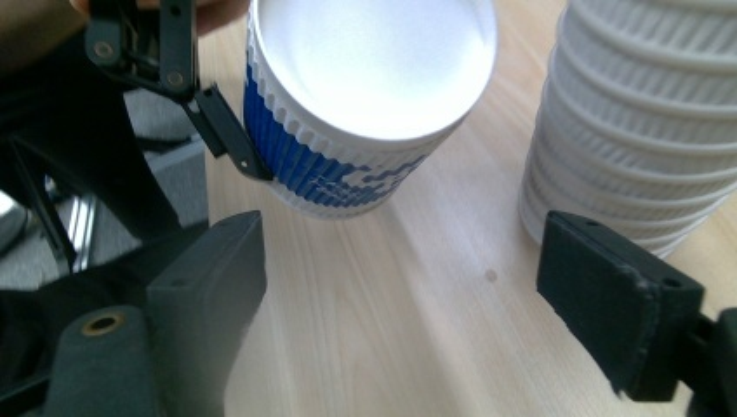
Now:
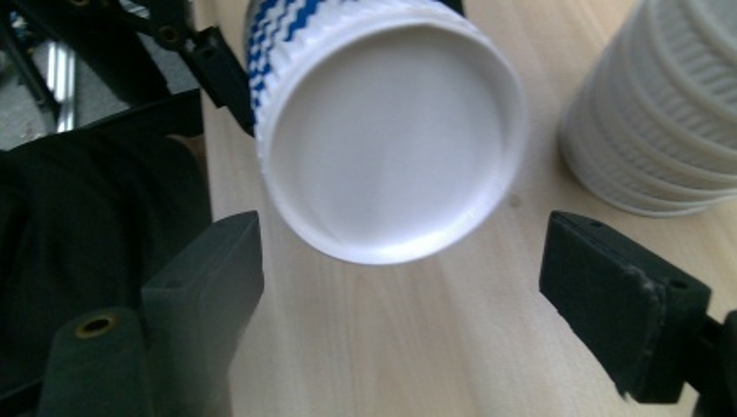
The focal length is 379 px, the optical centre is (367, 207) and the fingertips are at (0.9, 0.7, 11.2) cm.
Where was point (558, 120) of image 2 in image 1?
[516, 200]
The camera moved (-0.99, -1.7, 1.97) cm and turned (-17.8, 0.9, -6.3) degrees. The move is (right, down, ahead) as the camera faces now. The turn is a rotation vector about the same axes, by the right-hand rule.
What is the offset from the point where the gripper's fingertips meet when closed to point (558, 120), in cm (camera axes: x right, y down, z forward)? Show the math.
Same point in image 1: (516, 200)
Lens distortion: small
Corrected for the turn = (516, 200) rotated by (17.8, -0.9, 6.3) degrees = (523, 96)
Shift in x = 523 - 558 = -35 px
Pixels from centre = 523 - 367 = 156 px
Depth = (focal length * move right - pixels from centre * move ahead) / shift = (379 * (-0.99) - 156 * 1.97) / (-35) = (-375.21 - 307.32) / (-35) = -682.53 / (-35) = 19.5 cm
Right of the camera = (x - centre x) * depth / focal length = (558 - 367) * 19.5 / 379 = 9.8 cm
Down from the camera = (y - centre y) * depth / focal length = (120 - 207) * 19.5 / 379 = -4.5 cm
From the fingertips = (right, down, depth) - fingertips = (9.8, -4.5, 19.5) - (0.9, 0.7, 11.2) = (8.9, -5.2, 8.3) cm
Is that point where the fingertips would close? no
